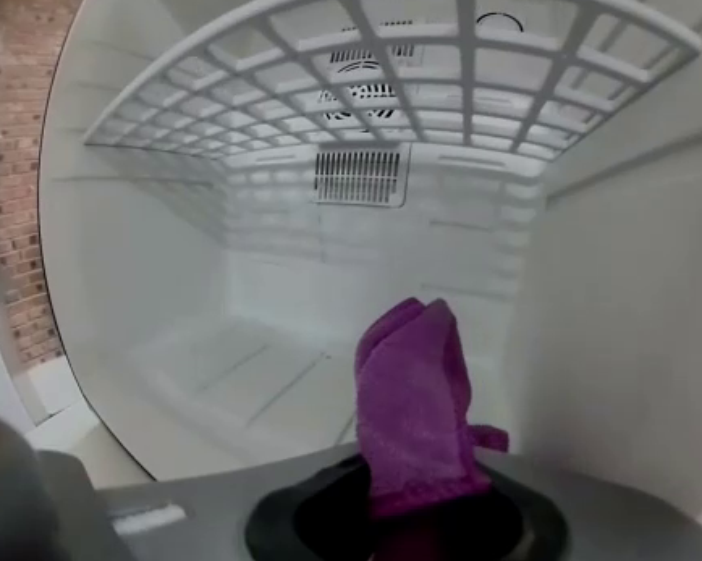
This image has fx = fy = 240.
Which of pixel (487, 283) and the purple cloth at (413, 385) is the camera farther from? pixel (487, 283)
From where this photo was taken, how far away is pixel (351, 471)? Round it. Say it as you would aloud. seven centimetres
dist the purple cloth at (413, 385) to pixel (248, 303)? Round it. Say it as you would aloud. twenty-seven centimetres
Of pixel (492, 264) and pixel (314, 267), is the latter farther from the camera? Return a boolean. true
Find the distance between pixel (225, 288) and the camera. Round it. Say it as you would aloud. thirty-two centimetres
